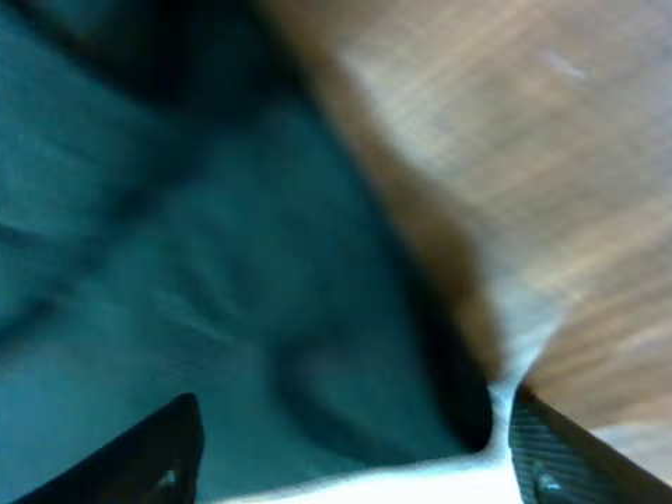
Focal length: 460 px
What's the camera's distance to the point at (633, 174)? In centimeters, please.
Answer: 6.7
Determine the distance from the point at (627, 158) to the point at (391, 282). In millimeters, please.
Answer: 47
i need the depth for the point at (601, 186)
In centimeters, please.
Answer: 6.9
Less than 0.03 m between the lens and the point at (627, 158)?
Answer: no
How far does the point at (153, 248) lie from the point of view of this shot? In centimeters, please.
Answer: 10.8
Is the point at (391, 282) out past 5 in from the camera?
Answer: no
